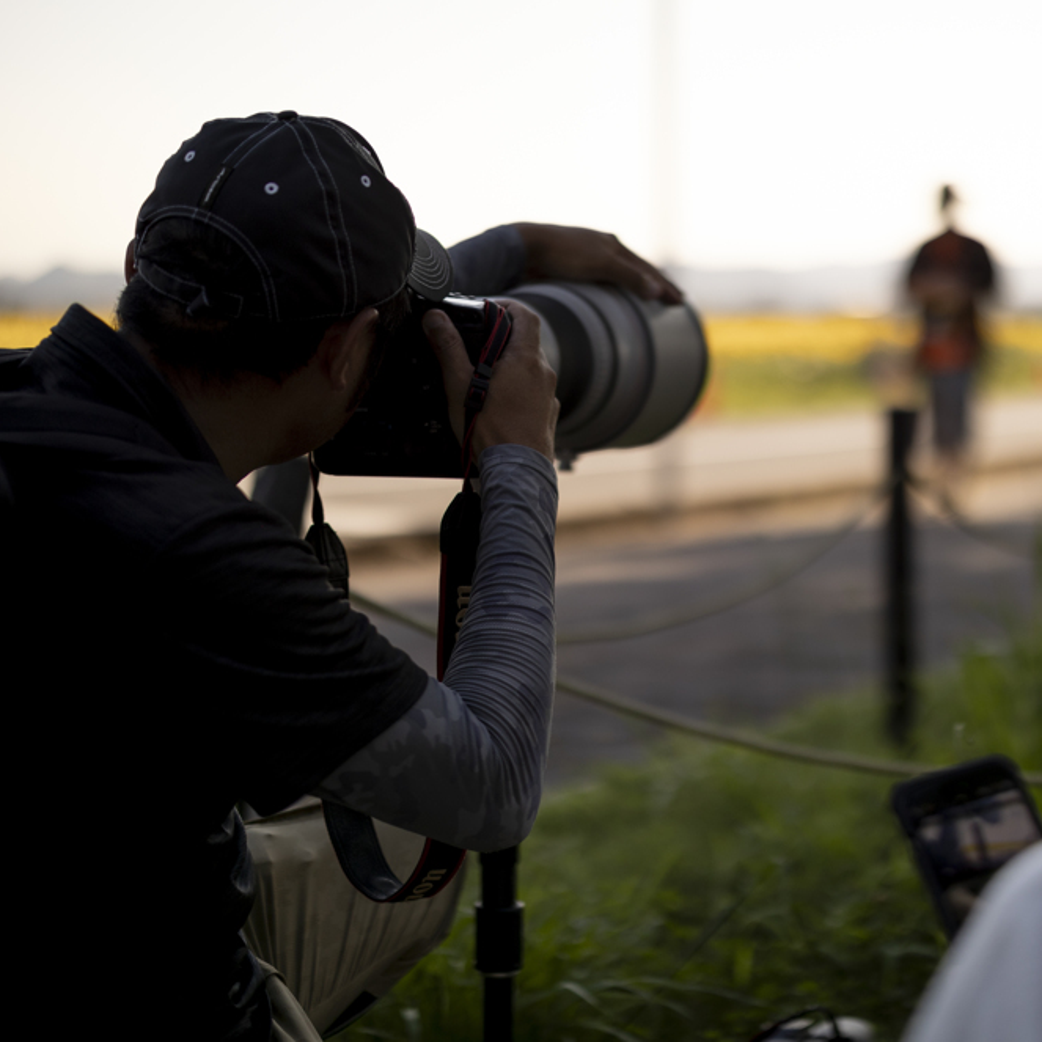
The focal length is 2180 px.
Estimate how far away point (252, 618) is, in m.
1.355
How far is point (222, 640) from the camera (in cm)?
135.3
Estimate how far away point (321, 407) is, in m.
1.494
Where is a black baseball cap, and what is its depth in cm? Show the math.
Location: (278, 220)
Edges: (140, 211), (414, 233)
Apparent span = √((414 - 140)² + (233 - 211)²) = 275 px
Physical span ≈ 18.1 cm
Depth = focal length × physical span / apparent span = 2180 × 18.1 / 275 = 143.5 cm
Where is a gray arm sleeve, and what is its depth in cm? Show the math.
Location: (483, 687)
Edges: (436, 838), (544, 458)
Apparent span = √((544 - 436)² + (838 - 458)²) = 395 px
Physical span ≈ 26.3 cm
Depth = focal length × physical span / apparent span = 2180 × 26.3 / 395 = 145.1 cm
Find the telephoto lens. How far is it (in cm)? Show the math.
Location: (583, 349)
Edges: (316, 451), (706, 343)
Apparent span = √((706 - 316)² + (451 - 343)²) = 405 px
Physical span ≈ 32.6 cm
Depth = focal length × physical span / apparent span = 2180 × 32.6 / 405 = 175.5 cm
